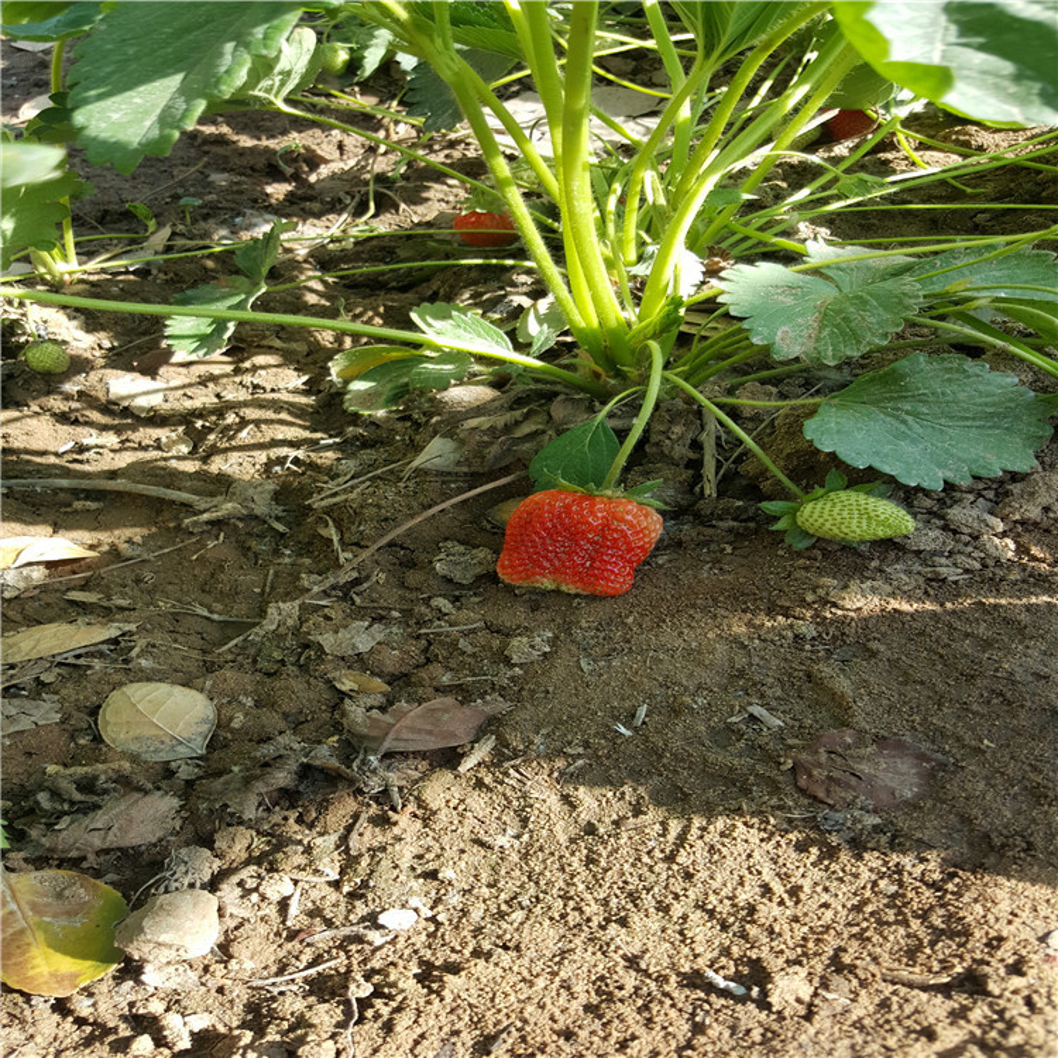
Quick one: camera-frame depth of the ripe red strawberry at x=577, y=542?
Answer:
Around 36.4 centimetres
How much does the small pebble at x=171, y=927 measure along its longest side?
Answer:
Around 2.2 centimetres
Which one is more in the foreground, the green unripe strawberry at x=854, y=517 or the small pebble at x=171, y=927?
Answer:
The small pebble
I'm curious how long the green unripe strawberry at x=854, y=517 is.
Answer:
Around 2.8 centimetres
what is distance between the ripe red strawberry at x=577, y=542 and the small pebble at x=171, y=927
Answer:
Around 12.8 centimetres
